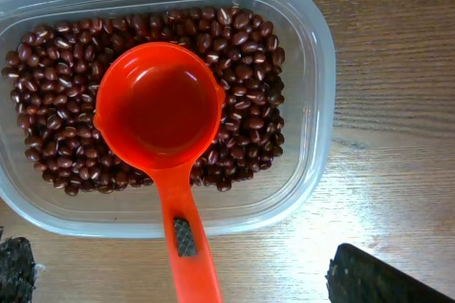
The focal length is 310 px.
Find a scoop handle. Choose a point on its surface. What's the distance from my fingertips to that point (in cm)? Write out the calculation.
Where the fingertips would meet: pixel (185, 257), depth ≈ 9.5 cm
Scoop handle: pixel (195, 281), depth ≈ 14.5 cm
Forward = object depth - fingertip depth = 14.5 - 9.5 = 5.0 cm
Right of the fingertips ≈ 0.5 cm
Down from the fingertips ≈ 3.0 cm
Distance = sqrt(forward^2 + right^2 + down^2) = sqrt(5.0^2 + 0.5^2 + 3.0^2) = 5.9 cm
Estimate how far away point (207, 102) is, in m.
0.145
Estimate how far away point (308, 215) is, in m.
0.232
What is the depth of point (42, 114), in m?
0.155
